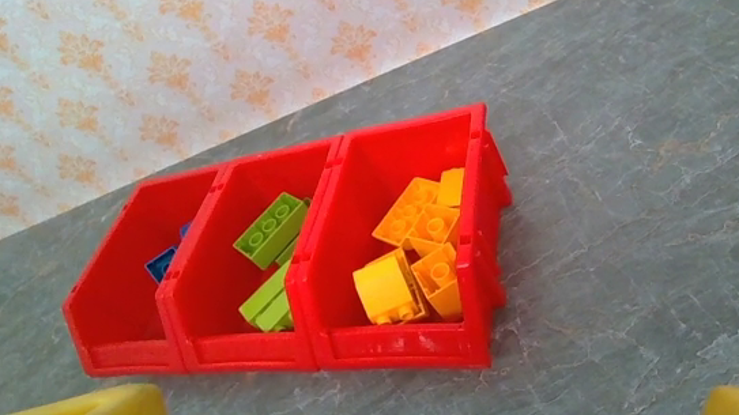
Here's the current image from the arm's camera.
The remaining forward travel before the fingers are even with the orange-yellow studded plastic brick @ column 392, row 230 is 30 cm.
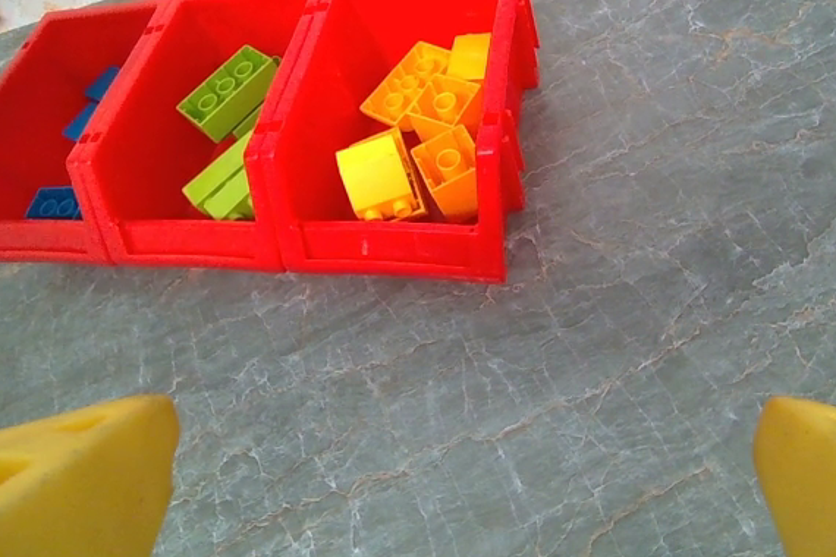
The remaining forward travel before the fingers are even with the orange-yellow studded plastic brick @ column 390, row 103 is 28 cm.
